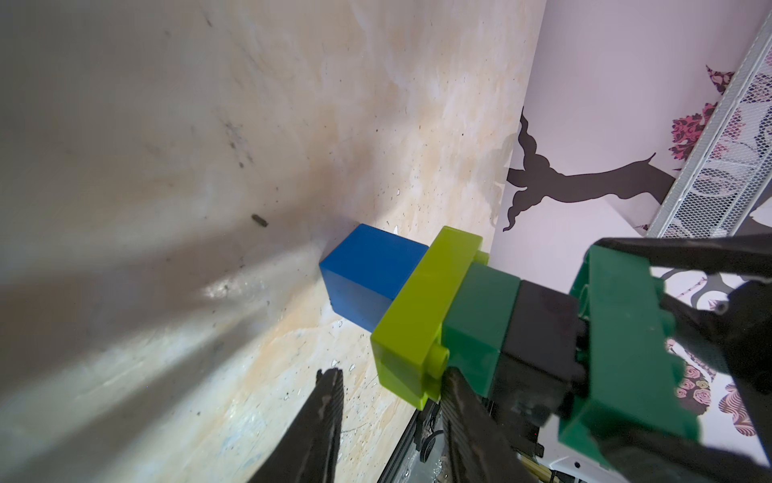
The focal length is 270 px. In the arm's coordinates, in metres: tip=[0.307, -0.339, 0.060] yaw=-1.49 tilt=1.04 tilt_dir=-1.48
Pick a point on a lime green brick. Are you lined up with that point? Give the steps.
Lime green brick: at (411, 354)
Where the gripper would land, going straight down: (389, 384)
Offset right in the picture: about 0.001 m
Offset up in the picture: about 0.019 m
Picture right, in the arm's axes = (cos(yaw), sin(yaw)) = (cos(-1.49), sin(-1.49)) = (0.081, -0.997)
Picture up, in the arm's axes = (-sin(yaw), cos(yaw)) = (0.997, 0.081)
Move = offset right * picture right + offset up * picture up = 0.001 * (0.081, -0.997) + 0.019 * (0.997, 0.081) = (0.019, 0.001) m
Goal = tip + move = (0.307, -0.339) + (0.019, 0.001) = (0.326, -0.338) m
Distance to move = sqrt(0.019^2 + 0.001^2) = 0.019 m
Lined up (within 0.02 m)? 0.019 < 0.02, so yes
